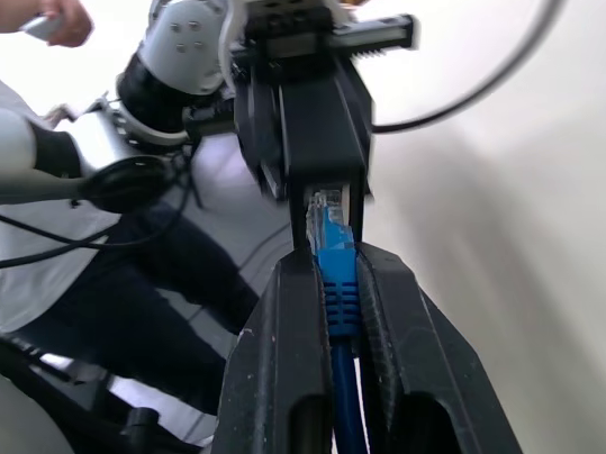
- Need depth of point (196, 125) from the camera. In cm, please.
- 18.2 centimeters
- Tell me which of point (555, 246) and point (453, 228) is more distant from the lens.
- point (453, 228)
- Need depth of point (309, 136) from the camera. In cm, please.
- 11.8 centimeters
